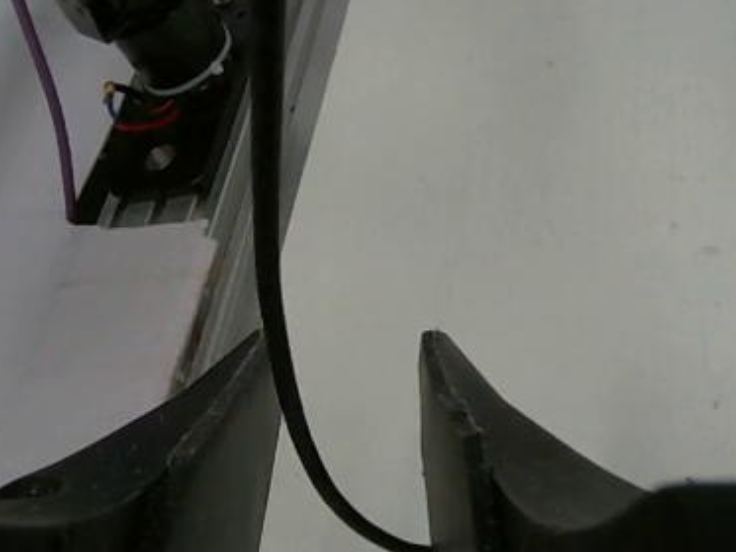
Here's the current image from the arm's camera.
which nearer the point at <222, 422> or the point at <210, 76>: the point at <222, 422>
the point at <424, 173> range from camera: 0.39m
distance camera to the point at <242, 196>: 0.45m
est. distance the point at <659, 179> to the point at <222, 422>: 0.29m
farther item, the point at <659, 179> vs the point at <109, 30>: the point at <109, 30>
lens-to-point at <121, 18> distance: 0.43m
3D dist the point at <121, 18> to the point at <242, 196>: 0.12m
